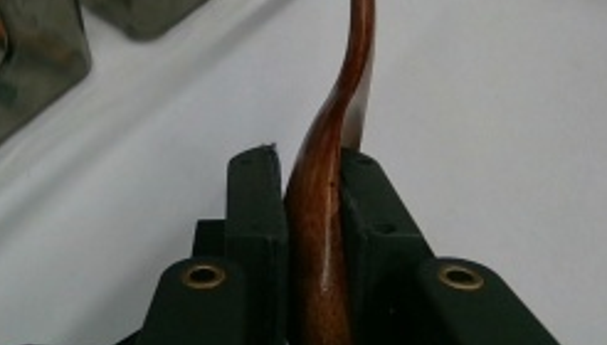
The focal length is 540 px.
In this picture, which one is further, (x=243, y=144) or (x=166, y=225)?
(x=243, y=144)

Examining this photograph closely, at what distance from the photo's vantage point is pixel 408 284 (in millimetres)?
75

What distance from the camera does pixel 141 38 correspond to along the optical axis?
0.228 meters

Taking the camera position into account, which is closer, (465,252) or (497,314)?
(497,314)

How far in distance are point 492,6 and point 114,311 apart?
22.6cm

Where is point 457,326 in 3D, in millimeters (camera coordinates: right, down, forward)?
(17, 17, 63)

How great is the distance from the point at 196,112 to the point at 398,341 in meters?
0.152

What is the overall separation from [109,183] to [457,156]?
0.134 metres

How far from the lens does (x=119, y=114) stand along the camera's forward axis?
0.206 meters

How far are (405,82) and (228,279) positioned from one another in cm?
18.3

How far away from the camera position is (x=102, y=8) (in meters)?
0.225

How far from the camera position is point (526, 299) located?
18.8 cm

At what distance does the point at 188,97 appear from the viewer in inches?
8.47

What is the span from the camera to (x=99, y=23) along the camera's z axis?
0.757 feet

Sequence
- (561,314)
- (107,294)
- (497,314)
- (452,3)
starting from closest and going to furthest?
(497,314) → (107,294) → (561,314) → (452,3)

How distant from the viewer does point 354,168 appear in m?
0.096

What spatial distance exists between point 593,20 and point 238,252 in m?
0.265

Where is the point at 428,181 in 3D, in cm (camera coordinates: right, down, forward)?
(4.7, 0.3, 20.9)

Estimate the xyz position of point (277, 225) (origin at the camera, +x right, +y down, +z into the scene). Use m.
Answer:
(-0.004, 0.008, 0.081)

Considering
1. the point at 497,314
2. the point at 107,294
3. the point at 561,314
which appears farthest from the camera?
the point at 561,314

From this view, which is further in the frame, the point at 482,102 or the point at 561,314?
the point at 482,102

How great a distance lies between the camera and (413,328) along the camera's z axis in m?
0.074

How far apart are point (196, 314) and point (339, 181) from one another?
1.54 inches
